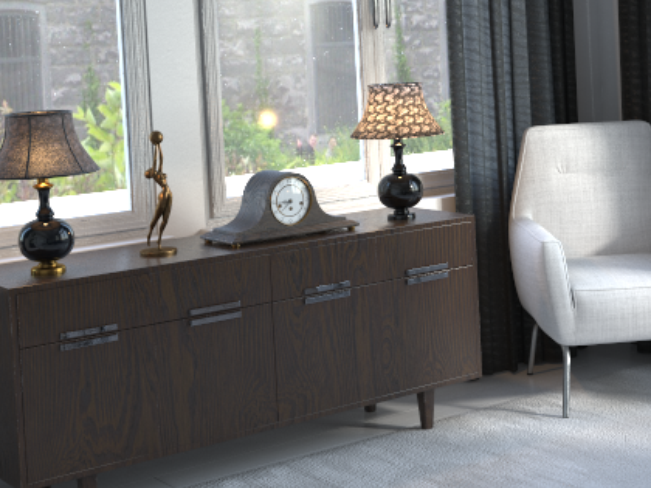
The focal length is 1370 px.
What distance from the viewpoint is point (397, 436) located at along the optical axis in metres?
4.02

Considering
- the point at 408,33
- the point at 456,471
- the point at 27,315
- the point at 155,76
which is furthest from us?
the point at 408,33

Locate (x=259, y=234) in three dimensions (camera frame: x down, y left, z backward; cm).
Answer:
(-3, 17, -373)

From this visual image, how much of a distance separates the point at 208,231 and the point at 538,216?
1.13 m

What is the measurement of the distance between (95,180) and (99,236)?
0.52 feet

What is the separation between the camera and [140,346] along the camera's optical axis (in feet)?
11.5

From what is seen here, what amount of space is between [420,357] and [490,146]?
34.8 inches

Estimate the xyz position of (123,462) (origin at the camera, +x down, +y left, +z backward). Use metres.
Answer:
(0.53, 0.49, -3.50)

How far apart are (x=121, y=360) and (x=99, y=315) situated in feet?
0.43

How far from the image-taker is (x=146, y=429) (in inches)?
139

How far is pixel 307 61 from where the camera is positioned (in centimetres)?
427

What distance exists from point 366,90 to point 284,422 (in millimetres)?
1165

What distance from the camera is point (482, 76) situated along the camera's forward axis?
14.7 ft

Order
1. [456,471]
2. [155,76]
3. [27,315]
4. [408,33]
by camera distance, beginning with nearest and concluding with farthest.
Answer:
[27,315] < [456,471] < [155,76] < [408,33]

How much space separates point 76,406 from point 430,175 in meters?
1.58

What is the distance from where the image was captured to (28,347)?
11.0 feet

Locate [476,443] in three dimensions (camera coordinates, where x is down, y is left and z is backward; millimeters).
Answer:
(554, -424, -3897)

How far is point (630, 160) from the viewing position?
14.7ft

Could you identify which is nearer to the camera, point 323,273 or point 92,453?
point 92,453

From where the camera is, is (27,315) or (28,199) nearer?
(27,315)

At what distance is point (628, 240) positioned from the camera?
4.52 m

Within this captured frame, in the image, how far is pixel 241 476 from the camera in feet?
12.4

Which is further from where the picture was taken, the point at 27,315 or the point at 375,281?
the point at 375,281
